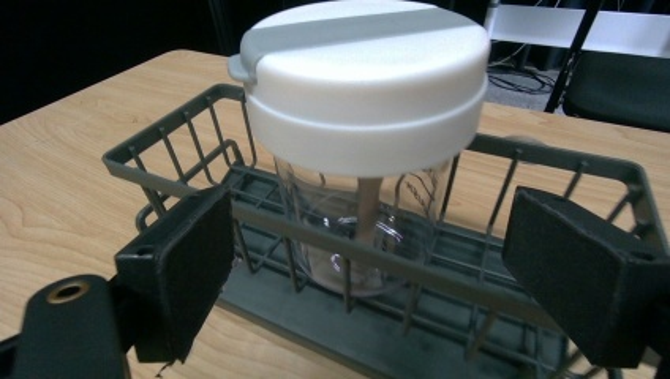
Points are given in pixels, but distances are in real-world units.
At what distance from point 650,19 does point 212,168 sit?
6.142 ft

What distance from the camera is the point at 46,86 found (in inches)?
35.45

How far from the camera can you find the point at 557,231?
7.5cm

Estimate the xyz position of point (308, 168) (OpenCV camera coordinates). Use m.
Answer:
(-0.008, -0.006, 0.105)

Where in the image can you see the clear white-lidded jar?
(372, 142)

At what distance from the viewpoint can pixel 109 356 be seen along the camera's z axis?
4.7cm

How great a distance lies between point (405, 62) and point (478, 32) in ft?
0.11

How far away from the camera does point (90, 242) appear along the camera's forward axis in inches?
10.20

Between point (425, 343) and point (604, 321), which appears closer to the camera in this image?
point (604, 321)

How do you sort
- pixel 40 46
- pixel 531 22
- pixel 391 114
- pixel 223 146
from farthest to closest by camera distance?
pixel 531 22 > pixel 40 46 > pixel 223 146 > pixel 391 114

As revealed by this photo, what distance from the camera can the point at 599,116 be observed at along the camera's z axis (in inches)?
28.70

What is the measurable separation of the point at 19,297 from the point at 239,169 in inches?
6.47

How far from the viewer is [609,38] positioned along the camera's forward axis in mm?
1471

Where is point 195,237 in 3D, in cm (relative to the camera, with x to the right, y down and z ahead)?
(-2.9, 1.0, 7.2)

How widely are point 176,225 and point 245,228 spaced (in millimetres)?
163

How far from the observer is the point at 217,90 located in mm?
221

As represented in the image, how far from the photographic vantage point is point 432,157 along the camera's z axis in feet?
0.34

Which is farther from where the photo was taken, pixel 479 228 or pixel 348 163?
pixel 479 228
